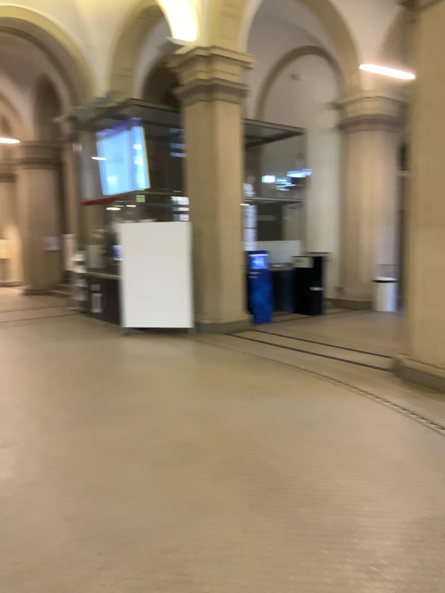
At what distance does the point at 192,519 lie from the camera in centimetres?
283

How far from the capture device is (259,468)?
11.3 ft

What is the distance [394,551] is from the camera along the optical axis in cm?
251

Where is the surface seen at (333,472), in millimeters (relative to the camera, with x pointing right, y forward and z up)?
(758, 3354, -1234)

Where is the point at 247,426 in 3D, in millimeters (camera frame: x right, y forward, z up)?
(223, 4195, -1152)

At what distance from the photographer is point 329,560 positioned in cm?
245

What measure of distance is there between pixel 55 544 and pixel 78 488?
587mm

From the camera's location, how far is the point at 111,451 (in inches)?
148

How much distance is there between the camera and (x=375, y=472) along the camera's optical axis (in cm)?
335

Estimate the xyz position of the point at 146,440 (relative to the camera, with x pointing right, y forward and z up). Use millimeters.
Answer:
(-601, 3951, -1196)

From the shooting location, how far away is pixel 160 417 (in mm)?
4434

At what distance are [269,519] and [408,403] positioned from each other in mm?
2372

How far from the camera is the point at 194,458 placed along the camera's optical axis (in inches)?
142

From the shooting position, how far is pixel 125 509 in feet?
9.65
